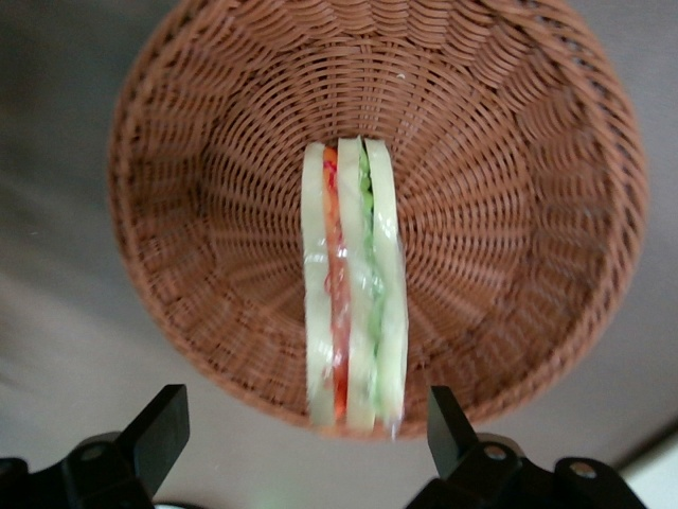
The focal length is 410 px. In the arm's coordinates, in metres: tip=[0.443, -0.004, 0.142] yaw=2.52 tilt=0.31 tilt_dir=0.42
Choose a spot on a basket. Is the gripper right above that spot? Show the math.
Basket: pixel (509, 202)
Where the gripper would land: (327, 340)
Offset right in the picture ≈ 0.093 m
Offset up in the picture ≈ 0.045 m
Picture right, in the arm's axes = (cos(yaw), sin(yaw)) = (cos(2.52), sin(2.52)) = (-0.813, 0.582)
Picture up, in the arm's axes = (-sin(yaw), cos(yaw)) = (-0.582, -0.813)
Move = offset right × picture right + offset up × picture up = 0.093 × (-0.813, 0.582) + 0.045 × (-0.582, -0.813) = (-0.102, 0.018) m
Goal = tip + move = (0.443, -0.004) + (-0.102, 0.018) = (0.341, 0.014) m
Distance to move = √((-0.102)² + 0.018²) = 0.104 m
Lined up (within 0.02 m)? 0.104 ≥ 0.02, so no
